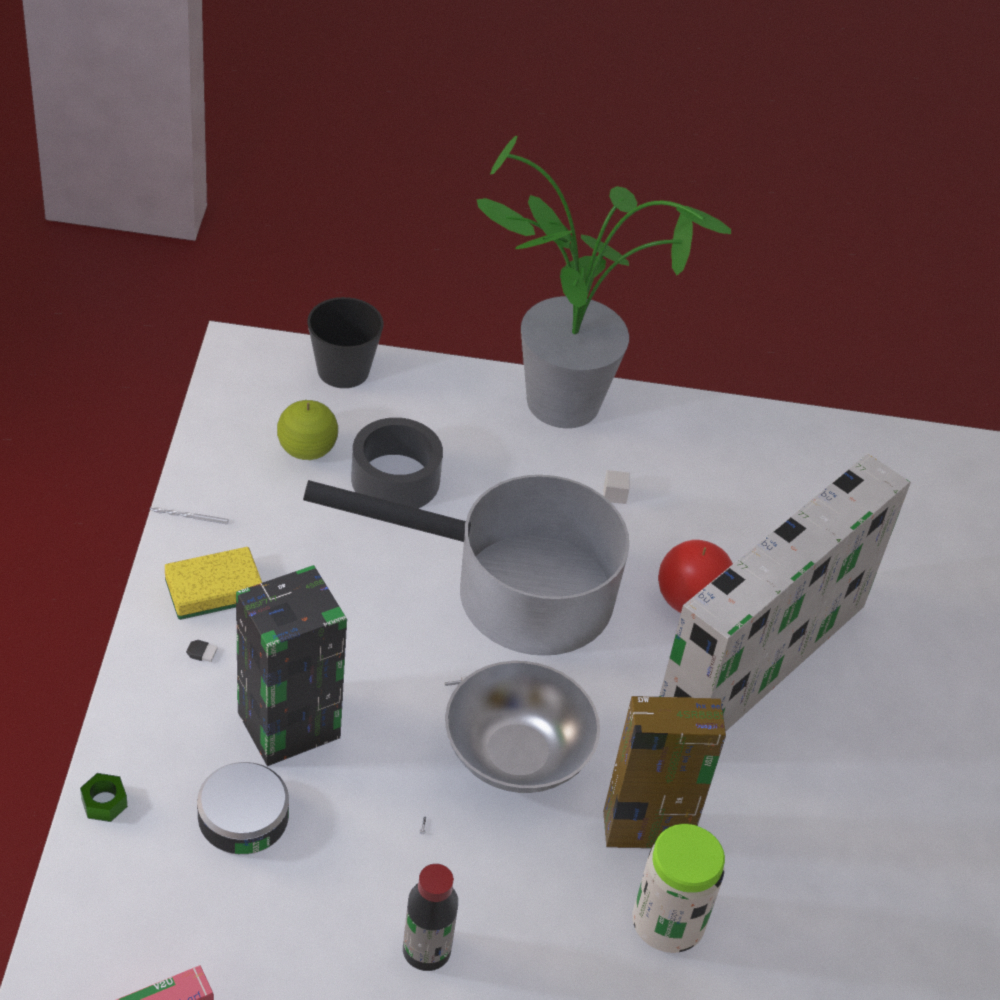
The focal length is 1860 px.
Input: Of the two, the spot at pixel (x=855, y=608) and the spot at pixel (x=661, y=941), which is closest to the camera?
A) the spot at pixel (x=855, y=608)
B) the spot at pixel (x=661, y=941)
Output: B
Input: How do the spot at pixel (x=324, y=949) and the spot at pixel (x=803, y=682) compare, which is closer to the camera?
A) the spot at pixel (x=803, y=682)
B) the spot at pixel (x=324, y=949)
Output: B
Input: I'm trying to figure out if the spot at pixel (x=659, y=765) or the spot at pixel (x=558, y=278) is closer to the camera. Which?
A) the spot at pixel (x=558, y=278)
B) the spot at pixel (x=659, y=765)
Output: B
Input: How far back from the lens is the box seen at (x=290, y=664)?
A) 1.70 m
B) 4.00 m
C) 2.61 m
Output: A
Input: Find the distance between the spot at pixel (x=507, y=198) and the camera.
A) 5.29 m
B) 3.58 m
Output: B
